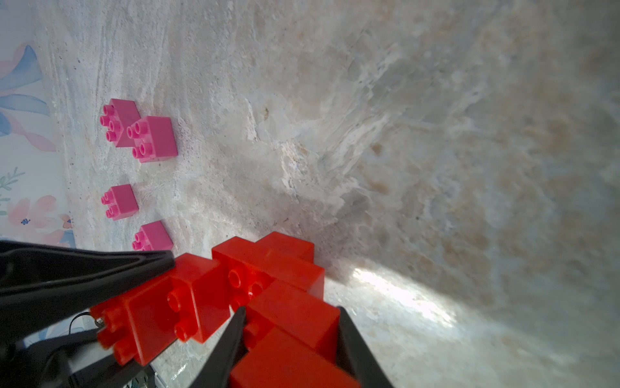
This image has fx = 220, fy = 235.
Is the pink lego brick at (119,198) to the gripper's left or to its right?
=> left
lateral offset of the square pink studded plastic brick at (151,237) from the gripper fingers, in centimeters?
=> 15 left
How far forward of the tool tip is the square pink studded plastic brick at (151,237), along the tool axis, in centimeters?
=> 12
